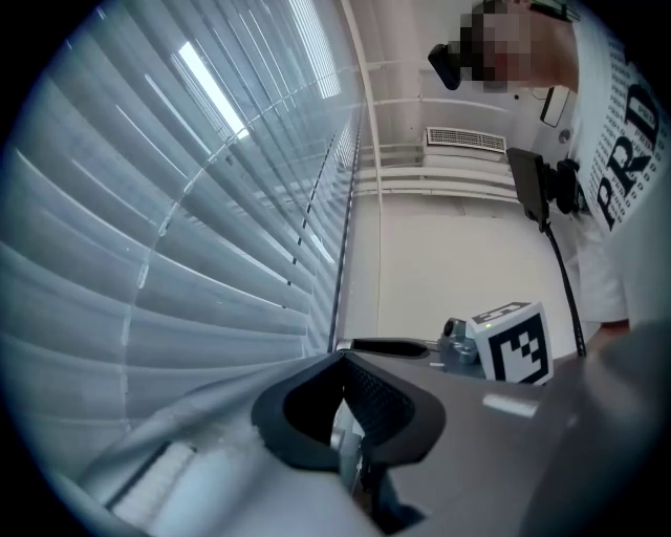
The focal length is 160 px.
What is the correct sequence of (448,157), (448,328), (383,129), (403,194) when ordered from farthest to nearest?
(403,194) > (383,129) > (448,157) > (448,328)

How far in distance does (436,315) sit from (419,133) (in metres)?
2.092

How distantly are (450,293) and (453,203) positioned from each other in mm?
1280

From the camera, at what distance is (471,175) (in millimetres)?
1274

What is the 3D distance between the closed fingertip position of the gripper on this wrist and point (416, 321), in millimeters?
1491

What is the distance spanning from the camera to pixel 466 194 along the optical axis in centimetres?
146.9

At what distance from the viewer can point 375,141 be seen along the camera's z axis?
948 millimetres

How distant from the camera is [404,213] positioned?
1.829 meters

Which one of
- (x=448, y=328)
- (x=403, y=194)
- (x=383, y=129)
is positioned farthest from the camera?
(x=403, y=194)

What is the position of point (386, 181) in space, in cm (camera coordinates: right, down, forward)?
(52.0, -93.9, 154.1)

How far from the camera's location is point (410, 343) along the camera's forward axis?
0.166 metres

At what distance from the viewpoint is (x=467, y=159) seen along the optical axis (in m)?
1.219

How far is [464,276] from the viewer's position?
1406 mm

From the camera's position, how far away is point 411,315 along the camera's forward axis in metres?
1.370

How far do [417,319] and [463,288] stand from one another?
603 millimetres

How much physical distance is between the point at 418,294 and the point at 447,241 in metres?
0.740

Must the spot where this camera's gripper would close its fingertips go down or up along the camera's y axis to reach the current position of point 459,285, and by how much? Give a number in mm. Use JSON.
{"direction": "down", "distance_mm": 118}

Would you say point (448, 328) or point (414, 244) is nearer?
point (448, 328)

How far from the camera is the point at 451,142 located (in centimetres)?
111.1

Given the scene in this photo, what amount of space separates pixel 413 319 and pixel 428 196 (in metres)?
1.651

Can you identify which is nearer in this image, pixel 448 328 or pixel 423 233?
pixel 448 328

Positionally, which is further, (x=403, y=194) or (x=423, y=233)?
(x=403, y=194)

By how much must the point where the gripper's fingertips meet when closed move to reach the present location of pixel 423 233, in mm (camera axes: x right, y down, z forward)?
(971, -465, 1565)

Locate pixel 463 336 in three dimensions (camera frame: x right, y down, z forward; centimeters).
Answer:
(11.8, 6.3, 11.8)

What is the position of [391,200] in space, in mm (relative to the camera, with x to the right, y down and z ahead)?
(710, -905, 1943)

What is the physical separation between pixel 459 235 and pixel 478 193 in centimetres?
59.4
